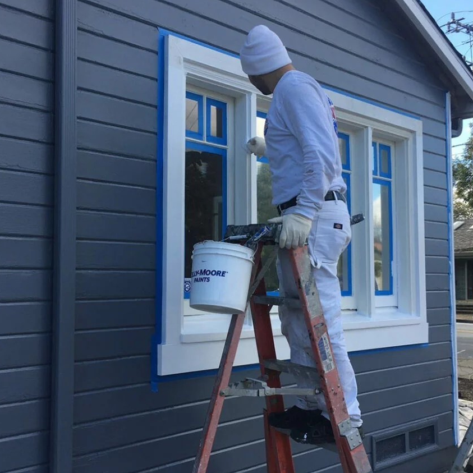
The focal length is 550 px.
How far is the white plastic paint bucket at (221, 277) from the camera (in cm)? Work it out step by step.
Edges: (221, 241), (221, 314)
True span ≈ 27.3 cm
Span in the image = 314 - 241 = 73 px
Distance from the camera = focal length * true span / span in the image = 550 * 27.3 / 73 = 205.7 cm
